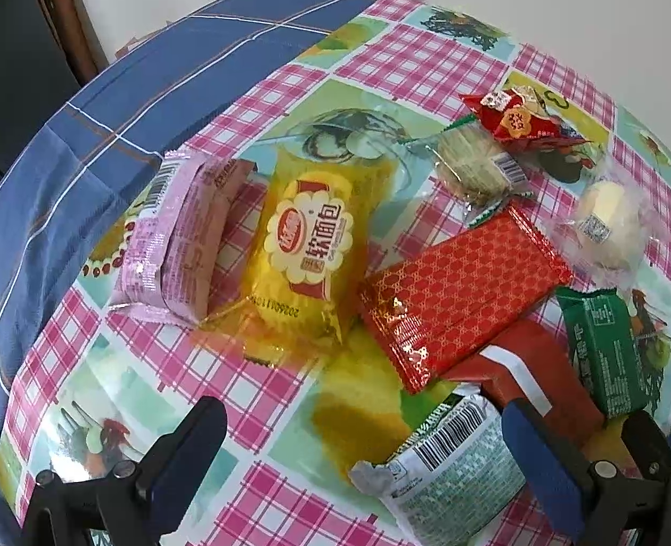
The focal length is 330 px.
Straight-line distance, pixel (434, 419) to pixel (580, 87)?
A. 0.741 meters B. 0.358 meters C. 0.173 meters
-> B.
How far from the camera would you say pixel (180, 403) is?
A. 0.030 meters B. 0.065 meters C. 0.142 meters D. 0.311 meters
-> C.
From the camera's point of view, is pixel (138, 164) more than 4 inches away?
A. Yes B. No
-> A.
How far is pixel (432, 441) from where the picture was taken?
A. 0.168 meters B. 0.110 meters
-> B.
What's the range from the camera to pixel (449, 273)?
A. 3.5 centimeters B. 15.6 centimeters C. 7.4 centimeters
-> B.
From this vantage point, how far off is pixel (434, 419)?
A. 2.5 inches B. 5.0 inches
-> B.
